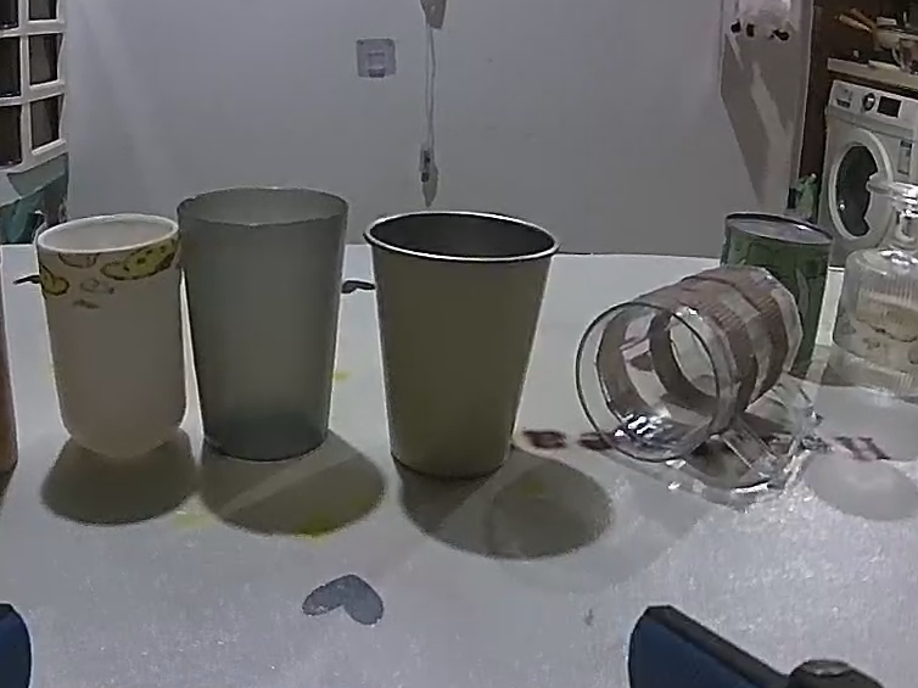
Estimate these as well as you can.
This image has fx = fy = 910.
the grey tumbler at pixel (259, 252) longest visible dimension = 12.2 centimeters
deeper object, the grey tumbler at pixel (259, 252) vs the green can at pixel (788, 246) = the green can
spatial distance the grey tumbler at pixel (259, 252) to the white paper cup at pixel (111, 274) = 6.0 centimeters
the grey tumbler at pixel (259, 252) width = 6.2 centimeters
